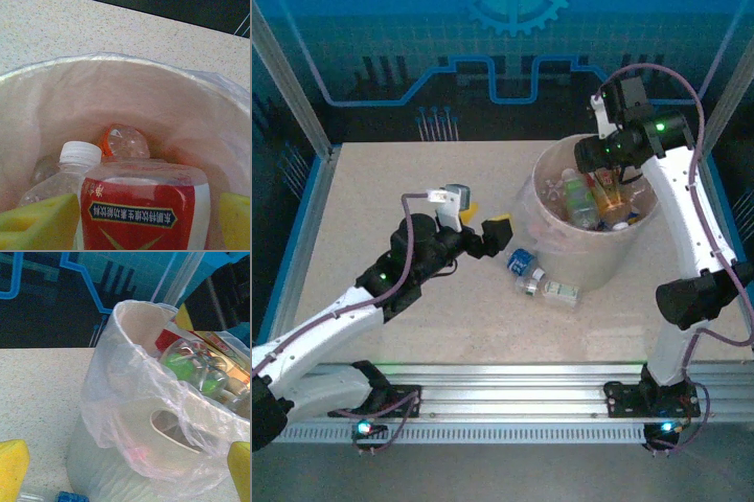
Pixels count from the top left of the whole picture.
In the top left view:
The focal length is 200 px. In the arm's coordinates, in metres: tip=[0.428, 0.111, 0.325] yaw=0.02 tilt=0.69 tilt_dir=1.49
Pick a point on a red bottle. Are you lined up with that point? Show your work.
Red bottle: pixel (138, 208)
Where the gripper would land if it went straight down: (148, 202)
Error right in the picture: about -0.004 m
Error up in the picture: about -0.002 m
Picture right, in the arm's axes = (cos(yaw), sin(yaw)) = (cos(0.02), sin(0.02)) = (1.000, 0.020)
Picture up, in the arm's axes = (-sin(yaw), cos(yaw)) = (-0.020, 1.000)
Move = error right * picture right + error up * picture up = -0.004 * (1.000, 0.020) + (-0.002) * (-0.020, 1.000) = (-0.004, -0.002) m
Target = tip + move = (0.428, 0.111) + (-0.004, -0.002) = (0.424, 0.109) m
Distance to move = sqrt((-0.004)^2 + (-0.002)^2) = 0.004 m
Lined up (within 0.02 m)? 0.004 < 0.02, so yes
